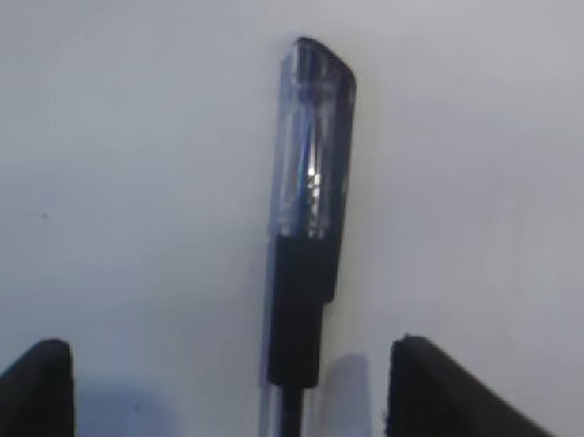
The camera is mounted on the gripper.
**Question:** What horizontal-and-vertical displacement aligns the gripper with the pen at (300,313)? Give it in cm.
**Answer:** 1.4 cm right and 0.5 cm up, roughly.

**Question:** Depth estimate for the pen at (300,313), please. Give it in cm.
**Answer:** Around 13.4 cm.

